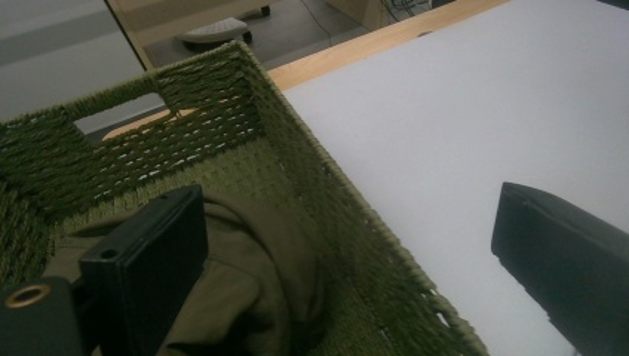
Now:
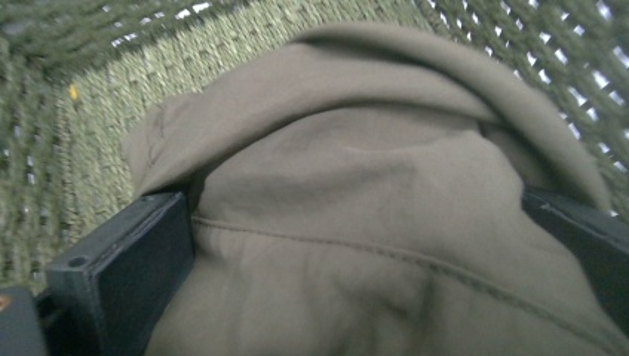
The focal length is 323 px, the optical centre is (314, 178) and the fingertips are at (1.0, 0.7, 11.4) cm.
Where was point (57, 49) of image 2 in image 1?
[57, 203]
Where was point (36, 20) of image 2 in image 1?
[50, 188]
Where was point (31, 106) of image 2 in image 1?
[33, 239]
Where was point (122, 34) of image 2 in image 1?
[101, 191]
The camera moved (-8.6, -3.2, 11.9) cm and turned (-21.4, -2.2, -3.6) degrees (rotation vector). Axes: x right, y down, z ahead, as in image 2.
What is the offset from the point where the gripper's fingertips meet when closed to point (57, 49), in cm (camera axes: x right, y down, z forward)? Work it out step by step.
Same point in image 1: (57, 203)
Lens distortion: small
With the camera's turn undone = (57, 203) rotated by (21.4, 2.2, 3.6) degrees = (67, 64)
Disparity in y = 64 − 49 = 15 px
Pixels from centre = 64 − 178 = -114 px
Depth = (focal length × move down − pixels from centre × move ahead) / disparity = (323 × (-3.2) − (-114) × 11.9) / 15 = (-1033.6 − (-1356.6)) / 15 = 323 / 15 = 21.5 cm
Right of the camera ≈ -17.4 cm
Down from the camera ≈ -8.7 cm
Offset = (right, down, depth) − fingertips = (-17.4, -8.7, 21.5) − (1.0, 0.7, 11.4) = (-18.4, -9.4, 10.1) cm
If I closed now, would that point be between the fingertips? no
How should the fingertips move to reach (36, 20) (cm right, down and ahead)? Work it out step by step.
Same point in image 1: (50, 188)
Lens distortion: small
With the camera's turn undone = (50, 188) rotated by (21.4, 2.2, 3.6) degrees = (56, 47)
Disparity in y = 47 − 20 = 27 px
Pixels from centre = 47 − 178 = -131 px
Depth = (focal length × move down − pixels from centre × move ahead) / disparity = (323 × (-3.2) − (-131) × 11.9) / 27 = (-1033.6 − (-1558.9)) / 27 = 525.3 / 27 = 19.5 cm
Right of the camera ≈ -16.9 cm
Down from the camera ≈ -9.7 cm
Offset = (right, down, depth) − fingertips = (-16.9, -9.7, 19.5) − (1.0, 0.7, 11.4) = (-17.9, -10.4, 8.1) cm
If I closed now, would that point be between the fingertips? no
